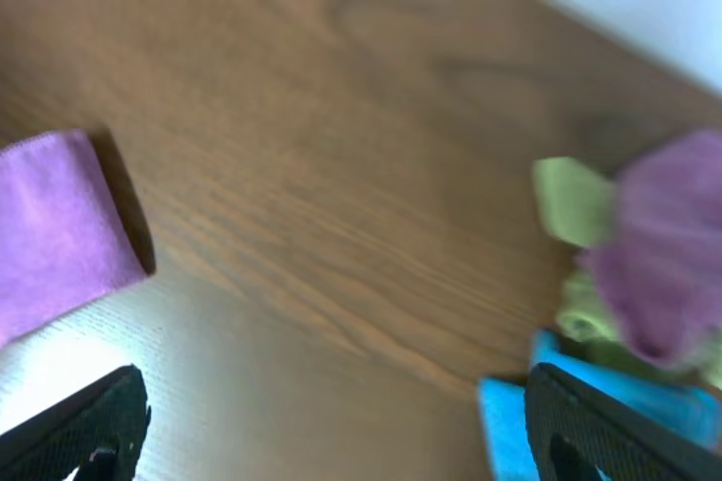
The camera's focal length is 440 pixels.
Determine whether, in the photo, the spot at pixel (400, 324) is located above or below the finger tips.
above
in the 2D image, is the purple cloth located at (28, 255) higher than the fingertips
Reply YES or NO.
YES
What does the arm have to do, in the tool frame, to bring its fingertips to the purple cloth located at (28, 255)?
left 206 millimeters, then down 61 millimeters, then forward 188 millimeters
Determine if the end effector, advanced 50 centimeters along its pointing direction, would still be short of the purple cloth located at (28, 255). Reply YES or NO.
NO
